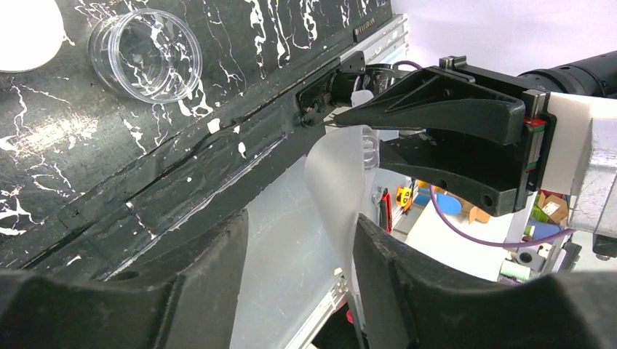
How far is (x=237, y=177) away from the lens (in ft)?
1.532

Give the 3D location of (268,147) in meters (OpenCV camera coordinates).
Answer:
(-0.055, -0.047, 0.502)

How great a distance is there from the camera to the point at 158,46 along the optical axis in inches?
13.35

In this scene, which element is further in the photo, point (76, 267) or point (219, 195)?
point (219, 195)

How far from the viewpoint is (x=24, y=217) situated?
0.948 feet

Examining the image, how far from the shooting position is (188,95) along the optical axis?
37.9 cm

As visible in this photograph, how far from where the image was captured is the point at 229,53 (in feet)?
1.337

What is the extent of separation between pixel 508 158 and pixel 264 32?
0.363 m

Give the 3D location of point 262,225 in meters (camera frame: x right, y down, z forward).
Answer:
(-0.069, 0.082, 0.534)

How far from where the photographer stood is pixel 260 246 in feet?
1.783

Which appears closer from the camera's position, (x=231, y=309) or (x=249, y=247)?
(x=231, y=309)

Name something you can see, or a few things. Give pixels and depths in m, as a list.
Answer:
- jar (145,54): 0.332 m

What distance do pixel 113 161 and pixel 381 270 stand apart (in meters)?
0.335

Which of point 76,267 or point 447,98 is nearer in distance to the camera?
point 447,98

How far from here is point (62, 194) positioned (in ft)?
1.007

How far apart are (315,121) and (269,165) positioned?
0.401ft

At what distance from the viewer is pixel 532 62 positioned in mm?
600

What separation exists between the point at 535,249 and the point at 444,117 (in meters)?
0.671
